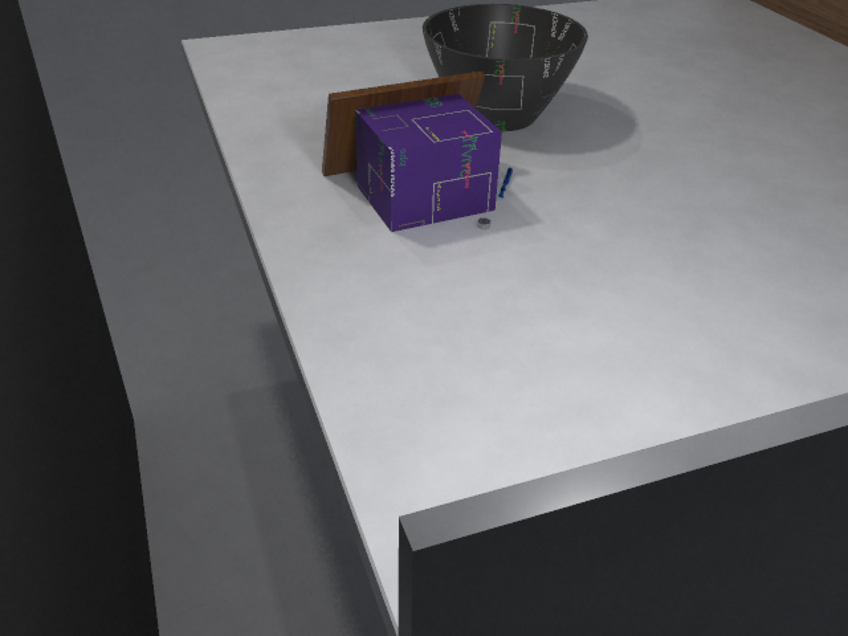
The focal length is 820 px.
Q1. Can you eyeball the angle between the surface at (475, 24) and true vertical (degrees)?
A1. About 20°

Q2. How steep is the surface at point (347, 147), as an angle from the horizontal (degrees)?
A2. About 69°

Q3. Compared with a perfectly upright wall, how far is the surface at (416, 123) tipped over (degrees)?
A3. About 90°

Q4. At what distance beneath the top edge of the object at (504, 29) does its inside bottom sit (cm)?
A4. About 11.0 centimeters

